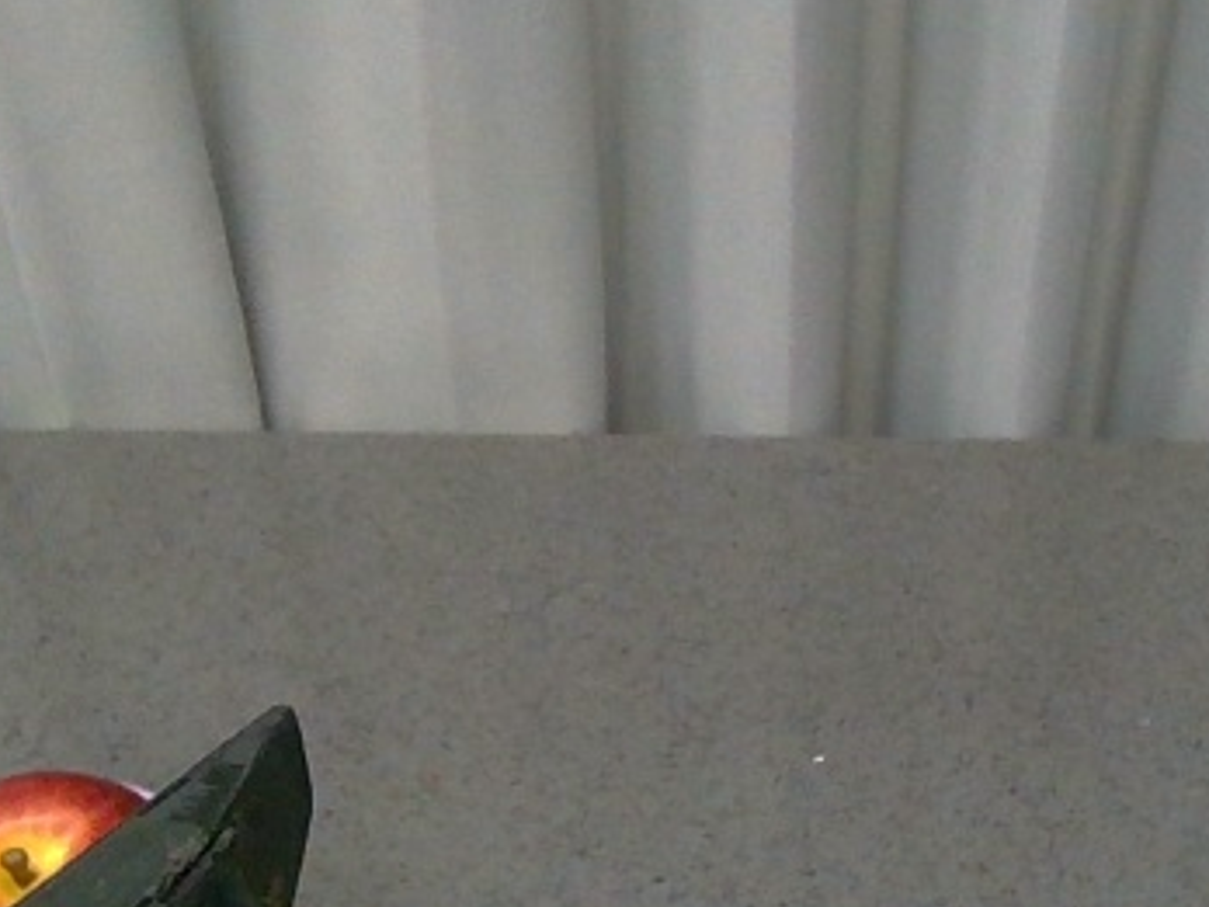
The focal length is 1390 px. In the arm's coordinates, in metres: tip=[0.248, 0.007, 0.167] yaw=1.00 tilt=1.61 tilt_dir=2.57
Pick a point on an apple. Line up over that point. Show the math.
Apple: at (5, 835)
Going straight down, the gripper lands: below the picture
Offset right in the picture ≈ -0.191 m
Offset up in the picture ≈ 0.173 m
Picture right, in the arm's axes = (cos(yaw), sin(yaw)) = (cos(1.00), sin(1.00)) = (0.540, 0.841)
Picture up, in the arm's axes = (-sin(yaw), cos(yaw)) = (-0.841, 0.540)
Move = offset right × picture right + offset up × picture up = -0.191 × (0.540, 0.841) + 0.173 × (-0.841, 0.540) = (-0.249, -0.067) m
Target = tip + move = (0.248, 0.007) + (-0.249, -0.067) = (-0.001, -0.060) m
Distance to move = √((-0.249)² + (-0.067)²) = 0.258 m
Lined up to begin with (within 0.02 m)? 0.258 ≥ 0.02, so no
